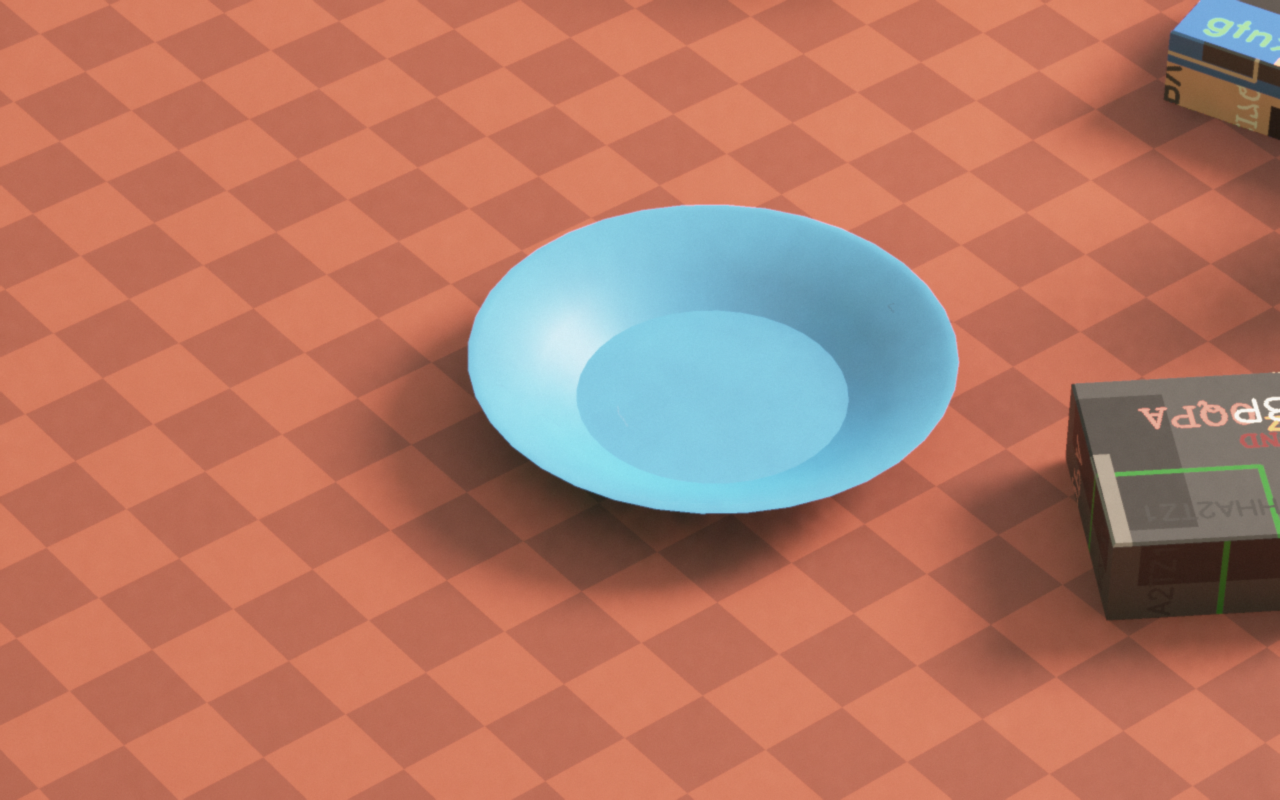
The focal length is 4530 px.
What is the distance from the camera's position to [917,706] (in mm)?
1270

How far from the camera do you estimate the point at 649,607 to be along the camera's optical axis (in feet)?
4.270

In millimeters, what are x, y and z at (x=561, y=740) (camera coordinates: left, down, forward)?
(22, 95, 1259)

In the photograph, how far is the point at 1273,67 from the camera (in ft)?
4.794

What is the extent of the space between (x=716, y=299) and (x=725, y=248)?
0.017 meters

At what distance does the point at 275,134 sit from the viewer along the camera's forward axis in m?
1.478

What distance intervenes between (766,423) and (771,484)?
0.112ft

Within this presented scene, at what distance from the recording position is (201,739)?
125.9cm

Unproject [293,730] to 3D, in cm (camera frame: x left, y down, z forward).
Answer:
(9.7, 9.2, 126.2)

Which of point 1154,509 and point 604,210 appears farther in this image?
point 604,210

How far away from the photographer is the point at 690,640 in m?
1.291

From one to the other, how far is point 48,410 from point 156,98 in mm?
162

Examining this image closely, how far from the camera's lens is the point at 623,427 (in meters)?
1.357

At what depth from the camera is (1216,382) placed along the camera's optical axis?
1.334 m

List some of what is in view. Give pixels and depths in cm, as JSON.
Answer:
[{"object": "plate", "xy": [713, 359], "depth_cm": 138.3}]

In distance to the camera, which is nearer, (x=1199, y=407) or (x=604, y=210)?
(x=1199, y=407)

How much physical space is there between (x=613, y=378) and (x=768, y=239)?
0.073 metres
